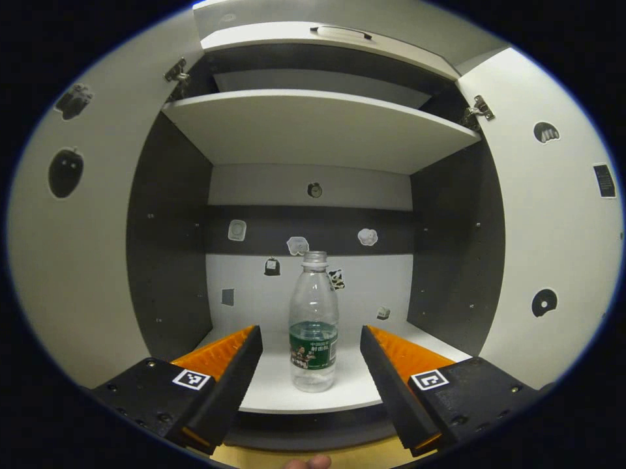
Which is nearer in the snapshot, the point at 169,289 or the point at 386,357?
the point at 386,357

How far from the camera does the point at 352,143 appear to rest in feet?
1.116

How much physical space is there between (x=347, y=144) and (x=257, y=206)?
22.9cm

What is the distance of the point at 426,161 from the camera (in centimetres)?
38.1

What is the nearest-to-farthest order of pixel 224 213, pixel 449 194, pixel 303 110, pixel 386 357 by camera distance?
pixel 386 357 < pixel 303 110 < pixel 449 194 < pixel 224 213

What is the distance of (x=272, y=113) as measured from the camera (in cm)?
24.4

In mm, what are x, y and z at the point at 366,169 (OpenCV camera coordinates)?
(128, -176, 464)

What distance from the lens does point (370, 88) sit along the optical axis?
0.336m

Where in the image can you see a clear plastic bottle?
(313,326)

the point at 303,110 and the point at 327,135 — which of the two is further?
the point at 327,135

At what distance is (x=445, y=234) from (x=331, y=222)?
24.2cm

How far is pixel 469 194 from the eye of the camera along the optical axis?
28.6 centimetres

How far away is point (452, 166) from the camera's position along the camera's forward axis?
32.2 cm

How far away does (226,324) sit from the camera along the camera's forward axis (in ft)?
1.313

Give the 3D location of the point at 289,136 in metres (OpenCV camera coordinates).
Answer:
(-0.039, -0.190, 0.317)

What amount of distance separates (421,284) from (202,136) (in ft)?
1.851

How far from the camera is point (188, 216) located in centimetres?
31.8

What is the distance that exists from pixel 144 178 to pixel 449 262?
0.508 m
